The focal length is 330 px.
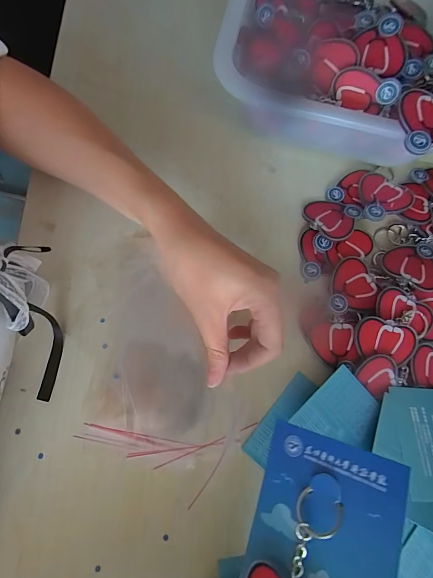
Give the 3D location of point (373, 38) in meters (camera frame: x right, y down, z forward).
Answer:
(0.130, -0.208, 0.273)

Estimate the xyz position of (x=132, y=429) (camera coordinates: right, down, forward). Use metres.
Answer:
(-0.068, 0.113, 0.264)

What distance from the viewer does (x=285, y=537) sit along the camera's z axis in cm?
18.7

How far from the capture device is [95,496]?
0.823ft

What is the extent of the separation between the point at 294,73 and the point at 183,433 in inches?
12.63

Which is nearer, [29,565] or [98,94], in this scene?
[29,565]

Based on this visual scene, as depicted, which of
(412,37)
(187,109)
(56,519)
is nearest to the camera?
(56,519)

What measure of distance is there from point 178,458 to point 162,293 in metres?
0.136

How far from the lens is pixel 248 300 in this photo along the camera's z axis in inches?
8.49

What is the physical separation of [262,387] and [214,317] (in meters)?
0.092

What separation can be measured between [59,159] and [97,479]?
9.93 inches

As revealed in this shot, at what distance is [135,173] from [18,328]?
0.134m

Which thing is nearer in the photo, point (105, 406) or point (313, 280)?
point (105, 406)

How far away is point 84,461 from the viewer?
256 mm

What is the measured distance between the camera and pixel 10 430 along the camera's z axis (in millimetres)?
260

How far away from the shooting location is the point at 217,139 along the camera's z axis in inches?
13.43

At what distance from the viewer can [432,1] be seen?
0.467m

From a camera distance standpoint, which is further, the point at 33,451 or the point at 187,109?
the point at 187,109

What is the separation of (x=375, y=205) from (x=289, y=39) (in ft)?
0.544

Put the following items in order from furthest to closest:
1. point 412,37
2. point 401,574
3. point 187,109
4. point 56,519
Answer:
point 187,109, point 412,37, point 56,519, point 401,574

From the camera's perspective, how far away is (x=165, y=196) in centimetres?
23.1

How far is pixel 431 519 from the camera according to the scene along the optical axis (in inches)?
9.17

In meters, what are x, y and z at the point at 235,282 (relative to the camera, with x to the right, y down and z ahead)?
(0.013, -0.004, 0.216)
